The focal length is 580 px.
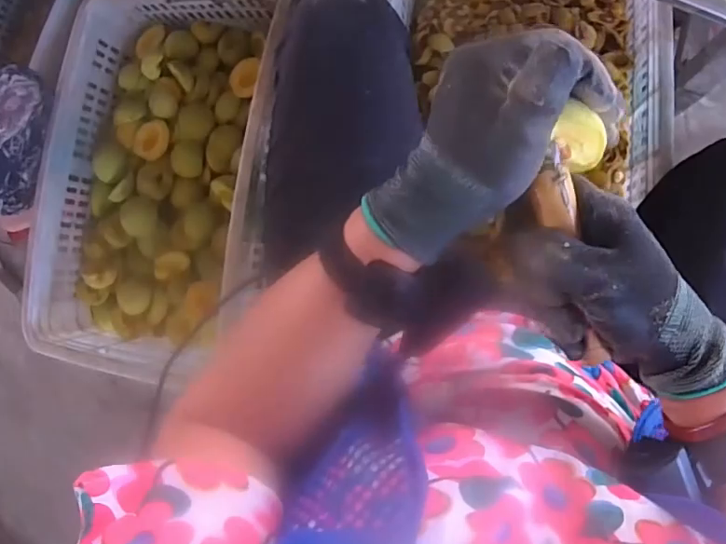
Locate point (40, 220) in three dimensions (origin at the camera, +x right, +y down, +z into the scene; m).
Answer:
(-0.507, -0.082, 0.782)

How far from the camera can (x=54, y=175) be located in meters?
0.80

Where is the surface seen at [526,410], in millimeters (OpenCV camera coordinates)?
(99, 85, 334)

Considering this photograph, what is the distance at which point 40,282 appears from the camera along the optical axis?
796 mm

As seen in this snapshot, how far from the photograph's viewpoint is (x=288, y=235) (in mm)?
483

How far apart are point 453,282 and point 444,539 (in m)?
0.15

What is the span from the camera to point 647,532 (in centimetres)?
24.2

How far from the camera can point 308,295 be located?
312 mm

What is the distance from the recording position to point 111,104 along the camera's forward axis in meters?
0.90

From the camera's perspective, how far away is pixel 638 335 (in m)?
0.26

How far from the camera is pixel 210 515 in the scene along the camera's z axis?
23.5 centimetres

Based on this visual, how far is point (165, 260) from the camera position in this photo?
856mm

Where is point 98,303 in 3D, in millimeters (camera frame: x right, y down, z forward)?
(-462, 48, 913)
